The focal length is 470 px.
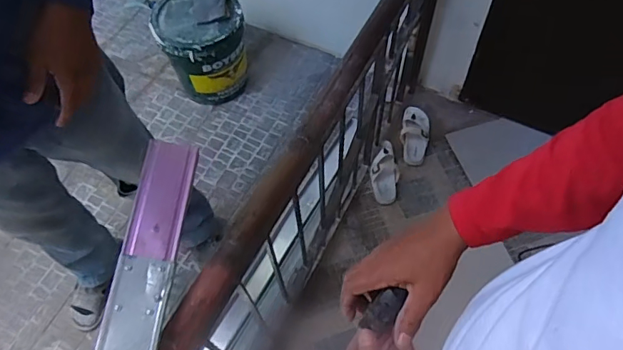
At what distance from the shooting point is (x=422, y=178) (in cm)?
169.2

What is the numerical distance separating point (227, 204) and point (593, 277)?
57.78 inches

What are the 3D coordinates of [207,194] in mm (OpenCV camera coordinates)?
(-376, 70, 1699)

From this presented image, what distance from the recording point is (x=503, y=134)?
5.777 feet

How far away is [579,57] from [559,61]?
73mm

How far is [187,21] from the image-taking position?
1590 mm

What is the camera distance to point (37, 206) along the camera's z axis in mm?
1288

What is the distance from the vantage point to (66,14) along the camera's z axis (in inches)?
25.25

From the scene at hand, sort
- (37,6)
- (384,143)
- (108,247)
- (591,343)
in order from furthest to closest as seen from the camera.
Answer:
1. (384,143)
2. (108,247)
3. (37,6)
4. (591,343)

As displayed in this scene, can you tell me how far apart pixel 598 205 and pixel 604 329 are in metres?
0.215

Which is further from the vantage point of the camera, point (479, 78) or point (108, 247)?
point (479, 78)

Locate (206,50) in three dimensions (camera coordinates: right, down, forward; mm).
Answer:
(-353, -421, 1569)

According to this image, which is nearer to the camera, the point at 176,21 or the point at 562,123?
the point at 176,21

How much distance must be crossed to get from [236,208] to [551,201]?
1.313 meters

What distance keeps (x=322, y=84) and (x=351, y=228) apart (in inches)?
24.20

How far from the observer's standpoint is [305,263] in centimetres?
140.0

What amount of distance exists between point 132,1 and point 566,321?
227.8 cm

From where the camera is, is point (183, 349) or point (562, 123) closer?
point (183, 349)

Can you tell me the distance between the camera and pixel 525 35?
64.61 inches

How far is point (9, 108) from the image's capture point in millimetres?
645

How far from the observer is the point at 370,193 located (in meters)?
1.656

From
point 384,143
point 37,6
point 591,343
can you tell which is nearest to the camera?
point 591,343

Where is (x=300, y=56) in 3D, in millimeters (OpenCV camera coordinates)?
(-44, -500, 1945)
